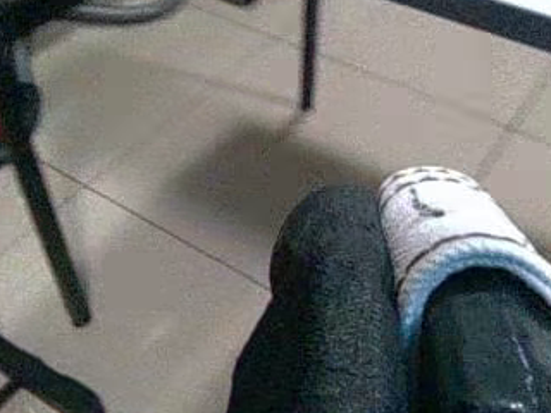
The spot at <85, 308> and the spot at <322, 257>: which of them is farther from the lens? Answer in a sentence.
The spot at <85, 308> is the more distant one.
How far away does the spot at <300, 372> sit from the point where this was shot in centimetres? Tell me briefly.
Estimated at 6.1 centimeters.
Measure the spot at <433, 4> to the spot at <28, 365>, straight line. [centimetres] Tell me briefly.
Just about 76.8 centimeters.
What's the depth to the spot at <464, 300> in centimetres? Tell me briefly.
6.5 centimeters or so.
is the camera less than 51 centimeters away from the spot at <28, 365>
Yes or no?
No.
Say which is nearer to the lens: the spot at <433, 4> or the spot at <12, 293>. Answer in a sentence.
The spot at <433, 4> is the nearer one.
